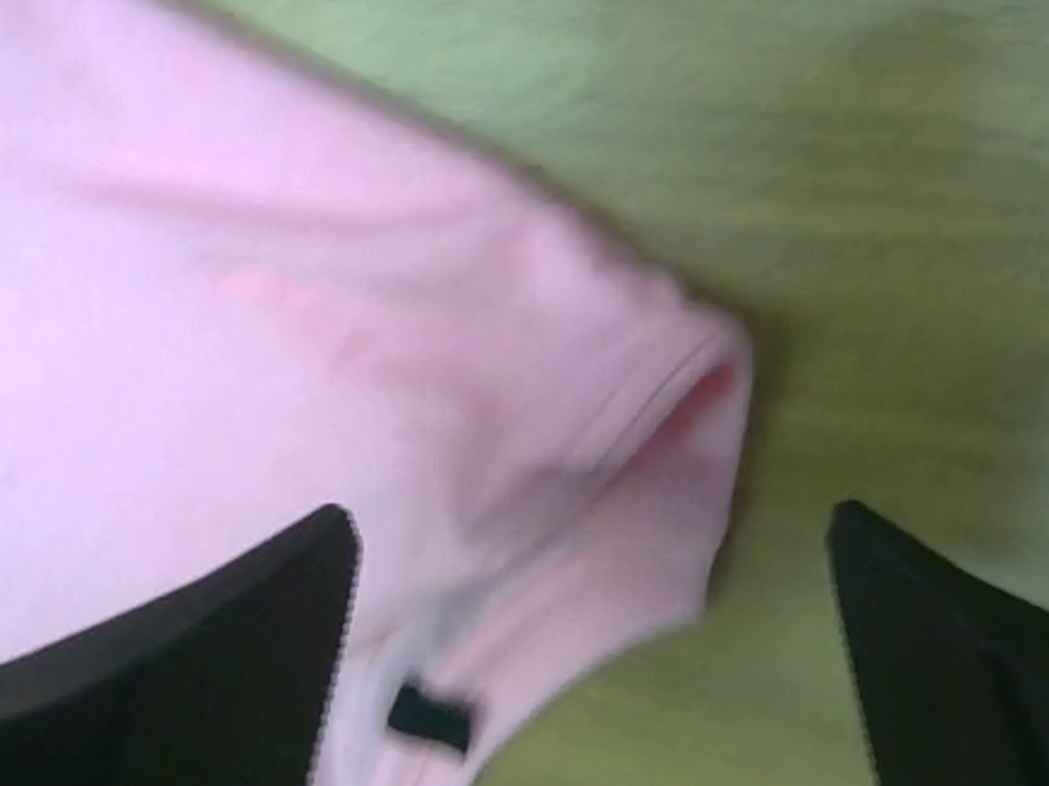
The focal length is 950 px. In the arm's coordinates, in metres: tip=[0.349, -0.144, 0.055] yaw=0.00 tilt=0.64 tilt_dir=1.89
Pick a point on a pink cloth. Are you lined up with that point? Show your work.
Pink cloth: at (183, 298)
Going straight down, the gripper lands at: (638, 454)
Gap right in the image ~ -0.097 m
Gap up in the image ~ 0.028 m
Image right, in the arm's axes = (cos(yaw), sin(yaw)) = (cos(0.00), sin(0.00)) = (1.000, 0.000)
Image up, in the arm's axes = (-sin(yaw), cos(yaw)) = (0.000, 1.000)
Move = gap right * image right + gap up * image up = -0.097 * (1.000, 0.000) + 0.028 * (0.000, 1.000) = (-0.097, 0.028) m
Goal = tip + move = (0.349, -0.144) + (-0.097, 0.028) = (0.252, -0.116) m
Distance to move = sqrt((-0.097)**2 + 0.028**2) = 0.101 m
Lined up (within 0.02 m)? 0.101 >= 0.02, so no
